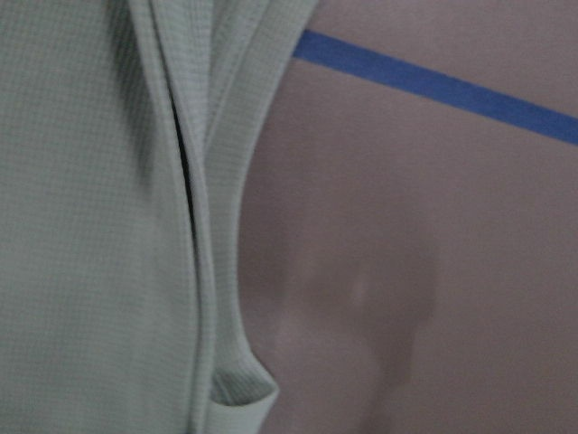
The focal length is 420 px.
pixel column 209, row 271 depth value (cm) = 14.0
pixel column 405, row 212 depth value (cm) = 15.7
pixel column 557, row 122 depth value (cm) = 16.5
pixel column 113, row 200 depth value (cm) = 13.4
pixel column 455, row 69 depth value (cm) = 15.2
